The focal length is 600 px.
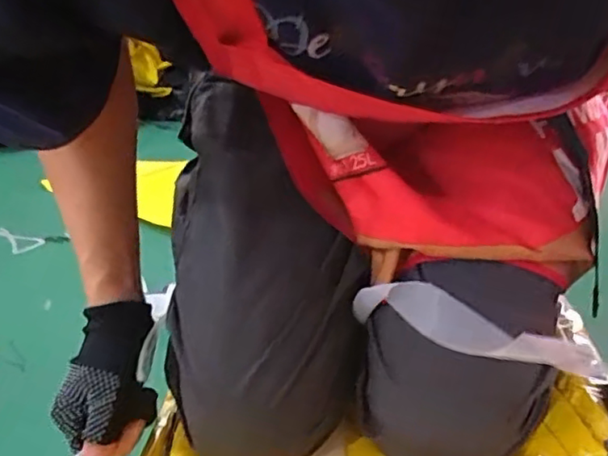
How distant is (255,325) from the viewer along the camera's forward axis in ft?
1.30

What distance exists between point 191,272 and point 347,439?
0.554 feet

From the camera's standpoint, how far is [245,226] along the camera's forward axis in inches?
16.67

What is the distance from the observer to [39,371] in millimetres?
752

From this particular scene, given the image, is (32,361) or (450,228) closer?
(450,228)

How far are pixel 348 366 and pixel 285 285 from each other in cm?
8.3

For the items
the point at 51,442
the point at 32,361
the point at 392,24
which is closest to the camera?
the point at 392,24

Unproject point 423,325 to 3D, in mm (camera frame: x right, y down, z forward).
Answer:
(79, 65, 393)

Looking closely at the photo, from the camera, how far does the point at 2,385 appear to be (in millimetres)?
724

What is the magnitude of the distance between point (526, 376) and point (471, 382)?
0.04 m

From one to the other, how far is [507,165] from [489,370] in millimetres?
147

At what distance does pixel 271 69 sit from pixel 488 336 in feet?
0.69

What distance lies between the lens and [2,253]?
3.395ft

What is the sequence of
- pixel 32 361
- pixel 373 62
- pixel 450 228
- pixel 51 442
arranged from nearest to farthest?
pixel 373 62 < pixel 450 228 < pixel 51 442 < pixel 32 361

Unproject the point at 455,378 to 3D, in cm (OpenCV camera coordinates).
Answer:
(10.2, 10.1, 39.9)

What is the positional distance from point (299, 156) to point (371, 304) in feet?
0.41

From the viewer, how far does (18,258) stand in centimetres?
100.0

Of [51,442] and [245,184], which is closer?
[245,184]

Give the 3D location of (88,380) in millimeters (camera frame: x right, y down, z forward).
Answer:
(-151, 107, 427)

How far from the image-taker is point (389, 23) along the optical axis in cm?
23.2

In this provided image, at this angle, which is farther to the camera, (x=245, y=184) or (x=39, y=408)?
(x=39, y=408)

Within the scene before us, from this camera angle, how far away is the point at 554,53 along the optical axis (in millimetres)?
252

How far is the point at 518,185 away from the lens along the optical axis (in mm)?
424
